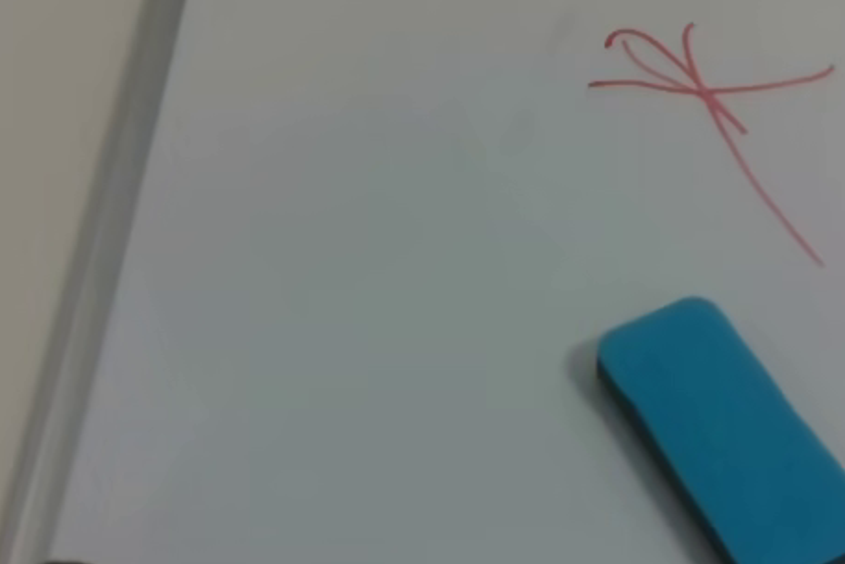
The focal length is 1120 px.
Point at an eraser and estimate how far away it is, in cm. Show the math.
Position in the image: (738, 444)
Opposite edges: (675, 483), (791, 404)
Span in the image = sqrt((791 - 675)**2 + (483 - 404)**2) = 140 px
Real span ~ 4.8 cm
Depth = focal length * real span / span in the image = 1120 * 4.8 / 140 = 38.4 cm
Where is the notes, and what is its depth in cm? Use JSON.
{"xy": [709, 93], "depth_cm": 45.1}
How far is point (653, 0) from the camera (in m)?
0.473
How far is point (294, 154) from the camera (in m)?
0.450
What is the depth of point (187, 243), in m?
0.435
